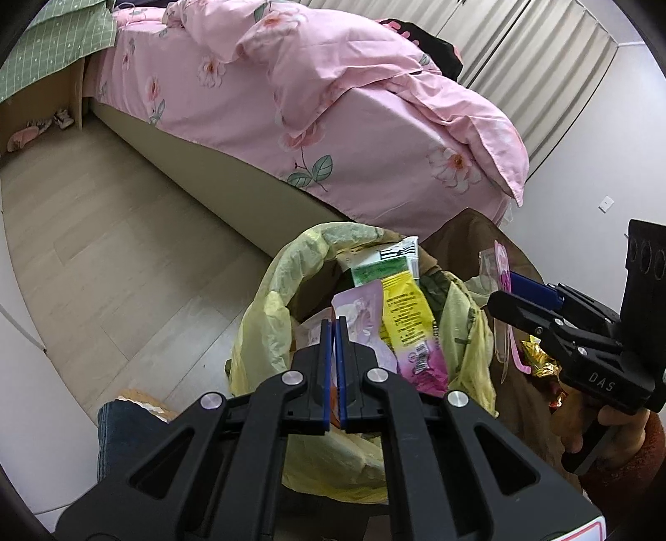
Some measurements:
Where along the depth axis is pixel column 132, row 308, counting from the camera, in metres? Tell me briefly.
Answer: Around 0.503 meters.
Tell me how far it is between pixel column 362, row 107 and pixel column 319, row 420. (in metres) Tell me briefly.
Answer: It comes to 0.488 meters.
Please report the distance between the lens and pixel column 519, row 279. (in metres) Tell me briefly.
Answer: Looks like 0.161 meters.
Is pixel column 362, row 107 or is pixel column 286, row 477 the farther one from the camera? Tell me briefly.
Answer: Pixel column 362, row 107, it's more distant.
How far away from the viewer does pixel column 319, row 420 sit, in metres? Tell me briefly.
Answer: Approximately 0.065 meters.
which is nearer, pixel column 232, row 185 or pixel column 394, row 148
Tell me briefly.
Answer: Pixel column 394, row 148 is closer.
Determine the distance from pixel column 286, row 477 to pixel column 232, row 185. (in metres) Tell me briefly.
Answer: About 0.668 meters.
